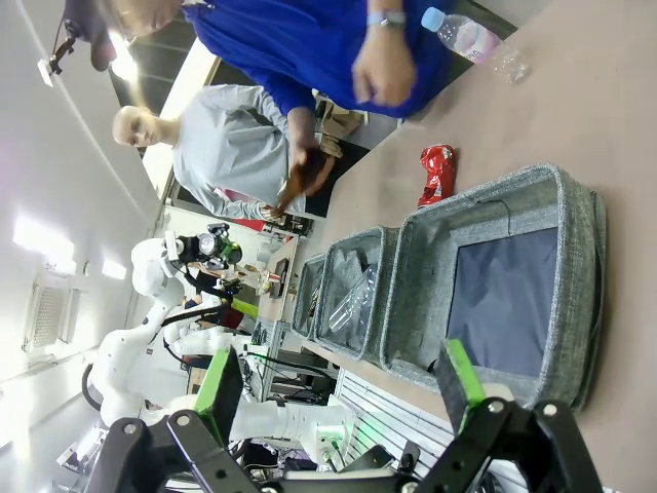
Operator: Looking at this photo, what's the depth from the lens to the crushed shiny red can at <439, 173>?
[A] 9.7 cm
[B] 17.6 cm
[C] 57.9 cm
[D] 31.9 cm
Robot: [C] 57.9 cm
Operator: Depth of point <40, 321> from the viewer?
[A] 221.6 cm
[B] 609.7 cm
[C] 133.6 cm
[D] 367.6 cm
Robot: [A] 221.6 cm
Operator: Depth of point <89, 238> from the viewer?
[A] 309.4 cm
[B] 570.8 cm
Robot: [A] 309.4 cm
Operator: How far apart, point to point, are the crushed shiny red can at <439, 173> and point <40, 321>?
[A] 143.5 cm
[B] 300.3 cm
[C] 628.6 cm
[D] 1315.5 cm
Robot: [B] 300.3 cm
